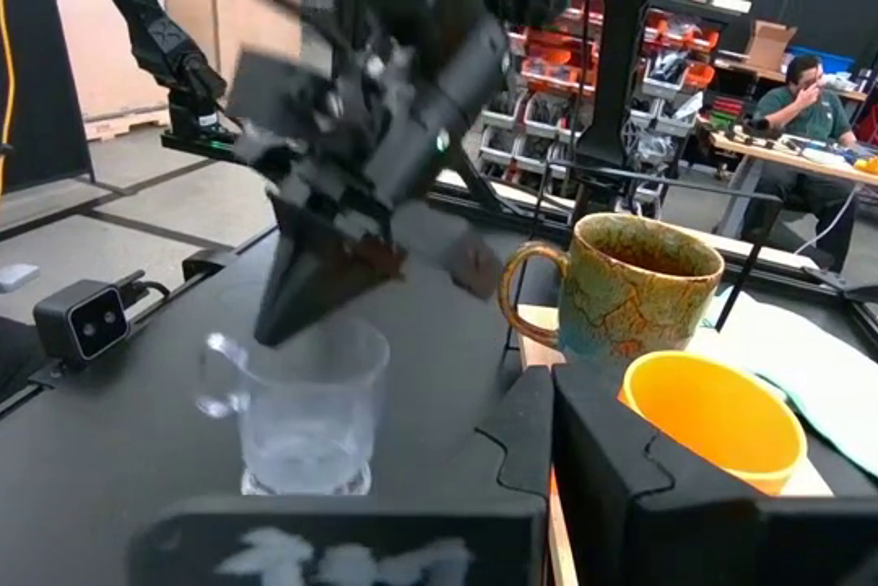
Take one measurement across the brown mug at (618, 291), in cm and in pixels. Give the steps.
True size ≈ 12.4 cm
Opposite edges: (523, 244), (695, 330)
Apparent size = √((695 − 523)² + (330 − 244)²) = 192 px
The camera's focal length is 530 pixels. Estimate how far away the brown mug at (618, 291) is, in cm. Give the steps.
Distance from the camera = focal length × true size ÷ apparent size = 530 × 12.4 ÷ 192 = 34.2 cm
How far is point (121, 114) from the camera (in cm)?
299.4
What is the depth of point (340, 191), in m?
0.259
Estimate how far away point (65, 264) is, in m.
1.932
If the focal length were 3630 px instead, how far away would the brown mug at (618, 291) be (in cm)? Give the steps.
Distance from the camera = focal length × true size ÷ apparent size = 3630 × 12.4 ÷ 192 = 234.4 cm
